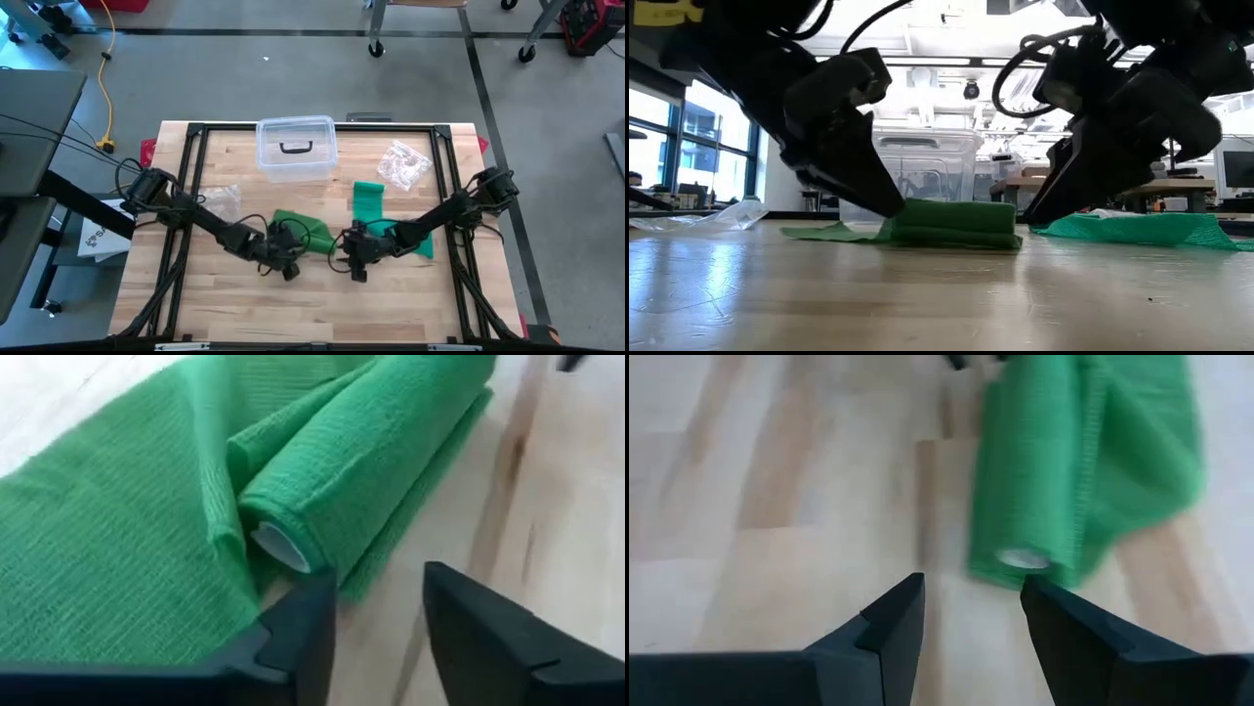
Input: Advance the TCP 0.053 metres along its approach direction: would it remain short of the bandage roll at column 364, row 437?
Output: No
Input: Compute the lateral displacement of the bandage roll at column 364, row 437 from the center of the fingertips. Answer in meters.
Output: Left: 0.002 metres
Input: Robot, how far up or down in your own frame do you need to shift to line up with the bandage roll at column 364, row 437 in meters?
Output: Up: 0.032 metres
